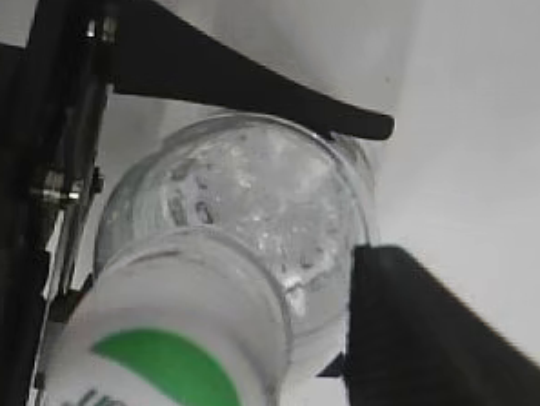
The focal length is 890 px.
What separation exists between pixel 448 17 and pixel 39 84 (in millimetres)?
136

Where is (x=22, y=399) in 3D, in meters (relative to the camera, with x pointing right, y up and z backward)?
(-0.057, -0.045, -0.205)

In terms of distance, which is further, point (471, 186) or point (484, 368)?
point (471, 186)

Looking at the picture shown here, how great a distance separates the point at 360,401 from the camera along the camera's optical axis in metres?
0.12

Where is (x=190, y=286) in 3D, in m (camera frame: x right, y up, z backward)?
(-0.010, -0.011, -0.113)

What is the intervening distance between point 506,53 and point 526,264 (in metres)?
0.07

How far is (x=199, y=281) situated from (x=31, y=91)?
0.09 m

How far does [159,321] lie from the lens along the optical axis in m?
0.11

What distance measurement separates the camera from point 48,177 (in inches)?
7.09

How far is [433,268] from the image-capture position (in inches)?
11.34

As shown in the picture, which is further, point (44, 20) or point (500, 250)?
point (500, 250)

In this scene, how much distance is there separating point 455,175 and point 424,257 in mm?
28

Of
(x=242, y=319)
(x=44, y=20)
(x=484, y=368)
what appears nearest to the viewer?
(x=484, y=368)

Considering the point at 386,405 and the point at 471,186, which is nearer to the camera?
the point at 386,405

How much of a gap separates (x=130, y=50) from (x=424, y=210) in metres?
0.13

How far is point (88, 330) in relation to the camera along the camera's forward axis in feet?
0.35

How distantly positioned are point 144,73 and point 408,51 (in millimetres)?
109

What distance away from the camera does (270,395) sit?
0.361ft

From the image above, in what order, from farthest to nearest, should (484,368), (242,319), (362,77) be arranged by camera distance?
(362,77), (242,319), (484,368)

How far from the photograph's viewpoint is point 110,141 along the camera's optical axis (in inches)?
11.29

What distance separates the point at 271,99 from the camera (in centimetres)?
19.2

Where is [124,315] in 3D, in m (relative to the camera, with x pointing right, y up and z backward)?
(-0.017, -0.014, -0.107)

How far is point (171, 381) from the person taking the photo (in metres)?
0.11
